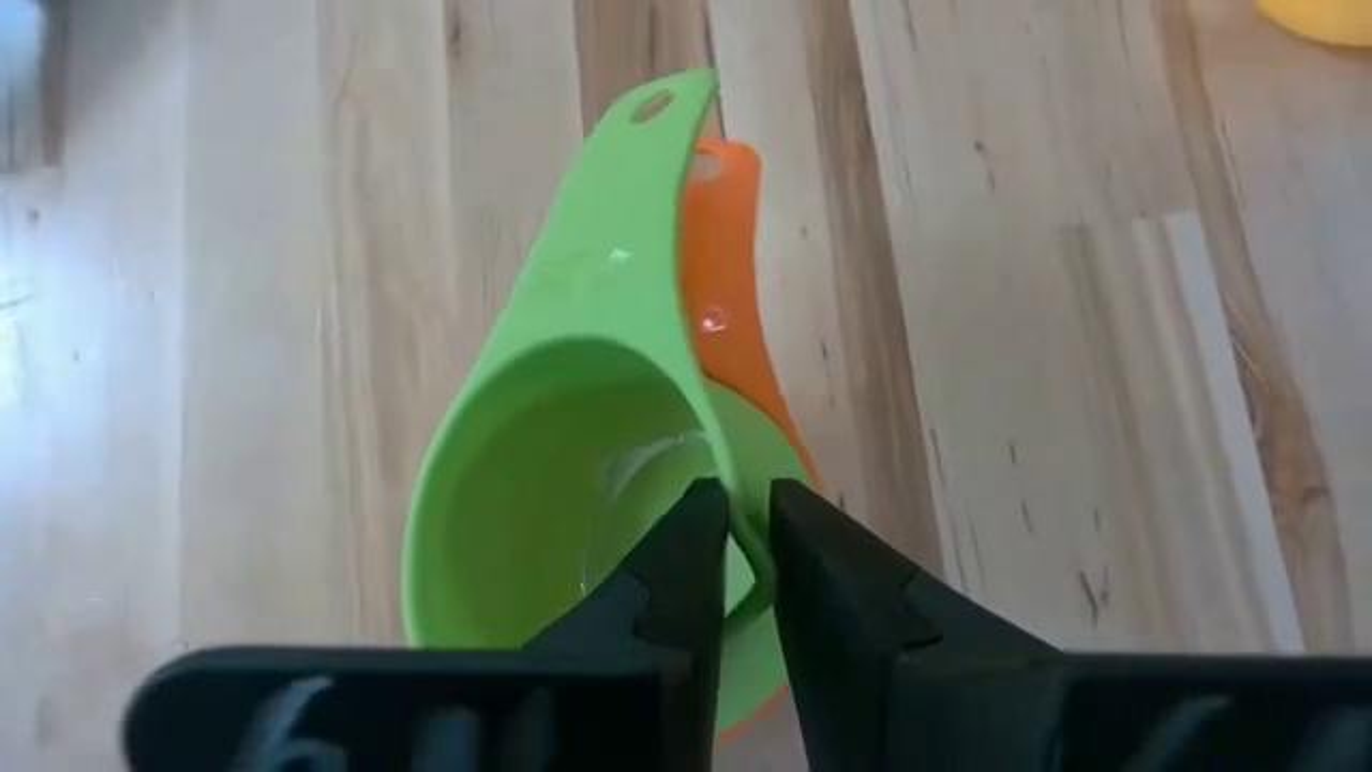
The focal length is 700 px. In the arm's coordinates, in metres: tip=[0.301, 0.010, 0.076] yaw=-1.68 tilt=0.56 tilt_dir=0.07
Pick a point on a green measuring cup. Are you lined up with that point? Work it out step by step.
Green measuring cup: at (592, 421)
Spot straight below the gripper: (762, 521)
Offset right in the picture ≈ -0.031 m
Offset up in the picture ≈ 0.019 m
Picture right, in the arm's axes = (cos(yaw), sin(yaw)) = (cos(-1.68), sin(-1.68)) = (-0.109, -0.994)
Picture up, in the arm's axes = (-sin(yaw), cos(yaw)) = (0.994, -0.109)
Move = offset right * picture right + offset up * picture up = -0.031 * (-0.109, -0.994) + 0.019 * (0.994, -0.109) = (0.022, 0.029) m
New position = tip + move = (0.301, 0.010) + (0.022, 0.029) = (0.323, 0.039) m
Distance to move = sqrt(0.022^2 + 0.029^2) = 0.036 m
Lined up (within 0.02 m)? 0.036 >= 0.02, so no
